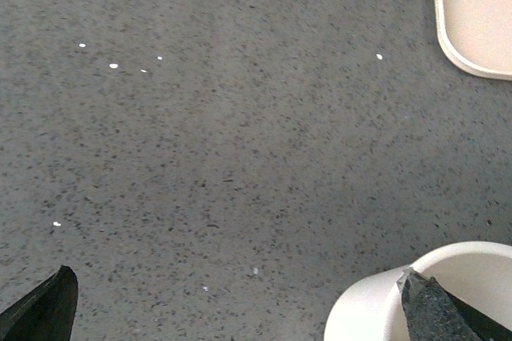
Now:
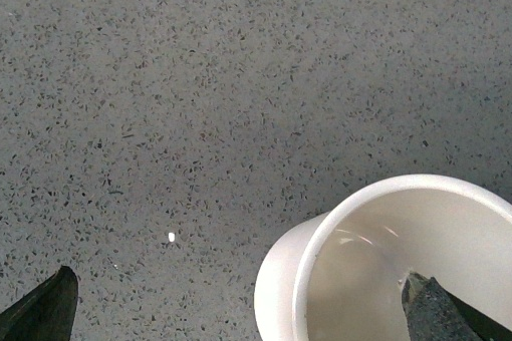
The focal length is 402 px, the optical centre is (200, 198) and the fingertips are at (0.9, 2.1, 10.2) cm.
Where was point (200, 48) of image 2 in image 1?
[295, 116]
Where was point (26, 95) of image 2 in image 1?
[149, 136]
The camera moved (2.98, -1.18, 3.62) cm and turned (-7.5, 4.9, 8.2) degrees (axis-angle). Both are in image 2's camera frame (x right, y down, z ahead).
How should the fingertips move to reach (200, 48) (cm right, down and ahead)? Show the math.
Match in image 1: (295, 116)
Lens distortion: small
Without the rotation = (295, 116) rotated by (7.5, -4.9, -8.2) degrees = (246, 50)
Parallax in x = 246 - 200 = 46 px
Pixels from centre = 246 - 200 = 46 px
Depth = (focal length * move right - pixels from centre * move ahead) / parallax = (402 * 2.98 - 46 * 3.62) / 46 = (1197.96 - 166.52) / 46 = 1031.44 / 46 = 22.4 cm
Right of the camera = (x - centre x) * depth / focal length = (200 - 200) * 22.4 / 402 = 0.0 cm
Down from the camera = (y - centre y) * depth / focal length = (48 - 198) * 22.4 / 402 = -8.4 cm
Offset = (right, down, depth) - fingertips = (0.0, -8.4, 22.4) - (0.9, 2.1, 10.2) = (-0.9, -10.5, 12.2) cm
Would closing now pinch that exact spot? no
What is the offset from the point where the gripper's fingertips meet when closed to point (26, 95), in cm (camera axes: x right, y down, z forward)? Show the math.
Match in image 1: (149, 136)
Lens distortion: small
Without the rotation = (149, 136) rotated by (7.5, -4.9, -8.2) degrees = (99, 90)
Parallax in x = 99 - 26 = 73 px
Pixels from centre = 99 - 200 = -101 px
Depth = (focal length * move right - pixels from centre * move ahead) / parallax = (402 * 2.98 - (-101) * 3.62) / 73 = (1197.96 - (-365.62)) / 73 = 1563.58 / 73 = 21.4 cm
Right of the camera = (x - centre x) * depth / focal length = (26 - 200) * 21.4 / 402 = -9.3 cm
Down from the camera = (y - centre y) * depth / focal length = (95 - 198) * 21.4 / 402 = -5.5 cm
Offset = (right, down, depth) - fingertips = (-9.3, -5.5, 21.4) - (0.9, 2.1, 10.2) = (-10.2, -7.6, 11.2) cm
Would closing now pinch that exact spot? no
